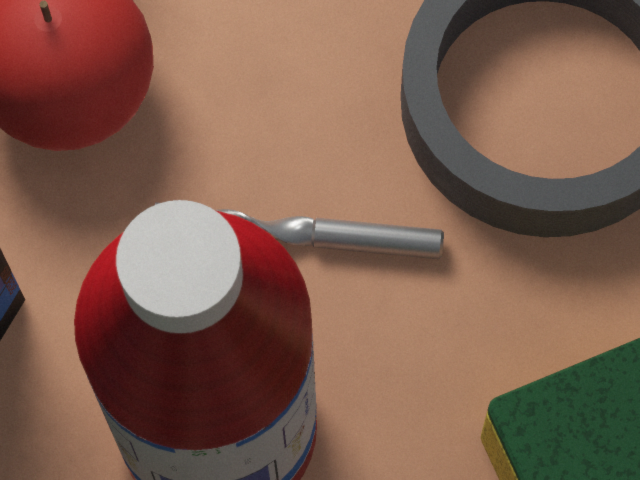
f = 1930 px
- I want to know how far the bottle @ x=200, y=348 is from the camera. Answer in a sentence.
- Along the camera's viewing axis, the bottle @ x=200, y=348 is 484 millimetres out.
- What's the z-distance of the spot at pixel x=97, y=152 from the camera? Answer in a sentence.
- From the viewpoint of this photo, the spot at pixel x=97, y=152 is 651 millimetres away.
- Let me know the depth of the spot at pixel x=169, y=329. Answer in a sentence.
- The range from the camera to the spot at pixel x=169, y=329 is 473 millimetres.
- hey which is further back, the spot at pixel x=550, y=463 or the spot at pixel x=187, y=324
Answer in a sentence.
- Comparing the spot at pixel x=550, y=463 with the spot at pixel x=187, y=324, the object at greater depth is the spot at pixel x=550, y=463.
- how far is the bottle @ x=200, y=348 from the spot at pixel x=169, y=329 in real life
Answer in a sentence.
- Measured in 3D, the distance from the spot at pixel x=169, y=329 to the bottle @ x=200, y=348 is 14 millimetres.
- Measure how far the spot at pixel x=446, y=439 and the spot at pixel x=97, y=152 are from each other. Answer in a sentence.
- From the spot at pixel x=446, y=439 to the spot at pixel x=97, y=152 it is 152 millimetres.
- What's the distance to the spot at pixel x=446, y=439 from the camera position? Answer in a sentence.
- The z-distance from the camera to the spot at pixel x=446, y=439 is 615 millimetres.
